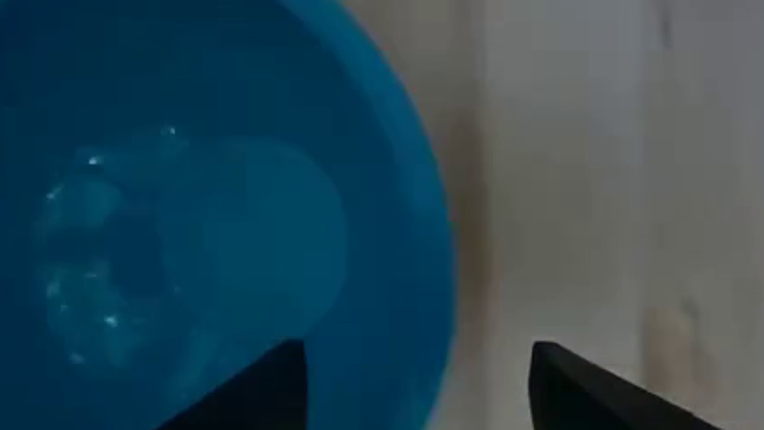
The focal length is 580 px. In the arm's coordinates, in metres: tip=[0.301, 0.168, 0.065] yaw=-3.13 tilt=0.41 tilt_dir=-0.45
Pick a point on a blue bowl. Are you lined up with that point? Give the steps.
Blue bowl: pixel (163, 241)
Spot straight below the gripper: (420, 358)
Gap right in the picture ≈ -0.096 m
Gap up in the picture ≈ 0.010 m
Picture right, in the arm's axes = (cos(yaw), sin(yaw)) = (cos(-3.13), sin(-3.13)) = (-1.000, -0.012)
Picture up, in the arm's axes = (-sin(yaw), cos(yaw)) = (0.012, -1.000)
Move = gap right · picture right + gap up · picture up = -0.096 · (-1.000, -0.012) + 0.010 · (0.012, -1.000) = (0.096, -0.009) m
Target = tip + move = (0.301, 0.168) + (0.096, -0.009) = (0.397, 0.159) m
Length of the move = √(0.096² + (-0.009)²) = 0.096 m
Lined up (within 0.02 m)? 0.096 ≥ 0.02, so no
